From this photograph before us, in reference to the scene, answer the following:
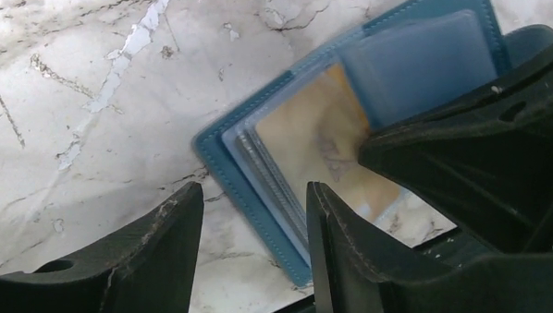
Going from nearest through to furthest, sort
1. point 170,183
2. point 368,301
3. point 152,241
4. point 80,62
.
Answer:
point 368,301 → point 152,241 → point 80,62 → point 170,183

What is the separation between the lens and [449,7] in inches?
7.72

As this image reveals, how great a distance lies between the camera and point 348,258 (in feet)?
0.269

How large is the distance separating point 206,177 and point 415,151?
95 mm

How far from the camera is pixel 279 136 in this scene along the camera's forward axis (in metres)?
0.186

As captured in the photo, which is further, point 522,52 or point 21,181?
point 522,52

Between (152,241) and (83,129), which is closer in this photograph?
(152,241)

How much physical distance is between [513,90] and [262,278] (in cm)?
14.8

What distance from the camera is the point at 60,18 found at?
0.149m

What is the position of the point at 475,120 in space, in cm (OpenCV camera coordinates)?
(7.1, -1.3, 14.1)

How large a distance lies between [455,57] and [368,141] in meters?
0.064

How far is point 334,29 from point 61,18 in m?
0.122

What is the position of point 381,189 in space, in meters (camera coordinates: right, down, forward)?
(0.057, 0.018, 0.217)

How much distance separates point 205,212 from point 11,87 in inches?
3.76

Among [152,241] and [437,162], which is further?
[437,162]

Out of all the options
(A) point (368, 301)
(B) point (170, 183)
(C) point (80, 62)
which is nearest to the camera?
(A) point (368, 301)

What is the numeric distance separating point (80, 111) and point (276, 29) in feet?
0.304

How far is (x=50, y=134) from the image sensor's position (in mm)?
157

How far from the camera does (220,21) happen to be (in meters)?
0.174

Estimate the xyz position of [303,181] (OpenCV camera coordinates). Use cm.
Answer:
(1.3, 1.2, 19.7)

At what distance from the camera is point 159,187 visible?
0.180m

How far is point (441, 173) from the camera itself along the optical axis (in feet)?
0.549

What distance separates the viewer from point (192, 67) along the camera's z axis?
0.174m
